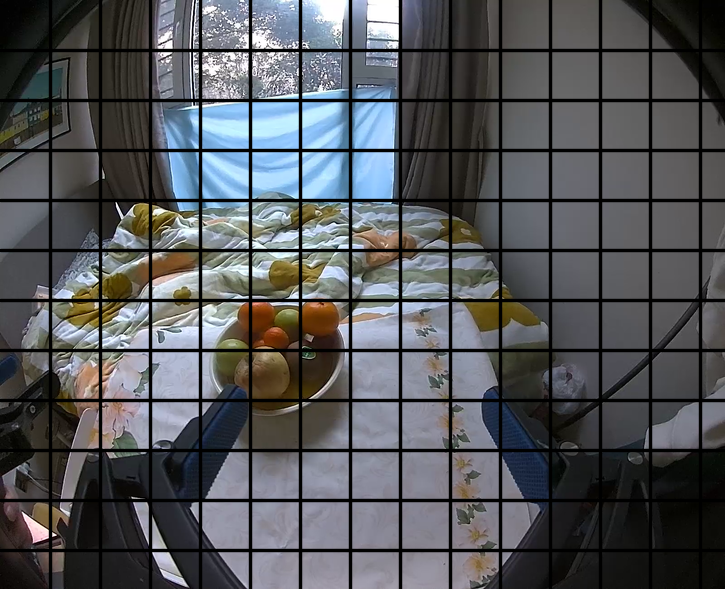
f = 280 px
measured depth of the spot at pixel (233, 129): 115.8 cm
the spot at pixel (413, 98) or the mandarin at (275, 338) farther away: the spot at pixel (413, 98)
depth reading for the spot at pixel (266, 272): 81.3 cm
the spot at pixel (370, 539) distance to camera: 22.6 cm
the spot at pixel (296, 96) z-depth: 109.8 cm
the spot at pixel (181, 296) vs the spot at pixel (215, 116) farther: the spot at pixel (215, 116)
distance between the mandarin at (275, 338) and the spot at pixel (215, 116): 147.4 cm
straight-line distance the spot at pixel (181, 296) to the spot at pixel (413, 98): 126.7 cm
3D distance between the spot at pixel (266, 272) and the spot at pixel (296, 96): 102.8 cm
